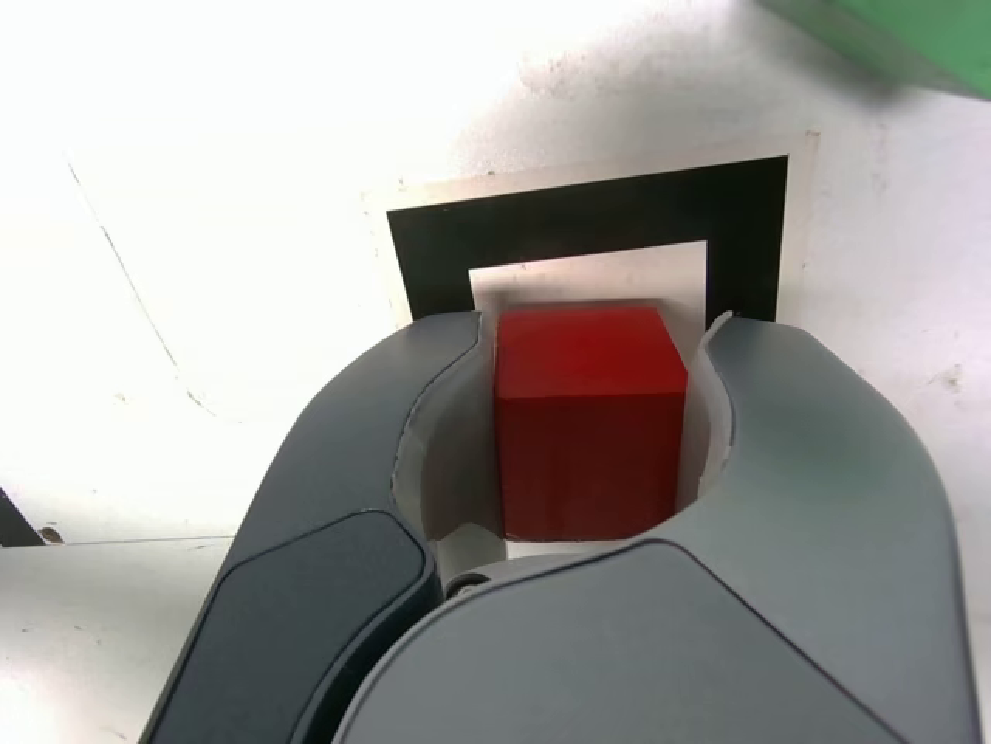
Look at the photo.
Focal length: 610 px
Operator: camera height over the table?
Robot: 15.1 cm.
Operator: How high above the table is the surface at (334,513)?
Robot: 9.7 cm.
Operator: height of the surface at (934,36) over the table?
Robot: 4.0 cm.
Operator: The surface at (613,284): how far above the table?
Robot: 0.0 cm.
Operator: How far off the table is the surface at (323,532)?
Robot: 10.0 cm.
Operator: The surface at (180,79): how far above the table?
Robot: 0.0 cm.
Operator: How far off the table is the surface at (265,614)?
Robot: 11.1 cm.
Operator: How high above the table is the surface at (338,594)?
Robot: 10.8 cm.
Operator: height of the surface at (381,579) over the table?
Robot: 10.6 cm.
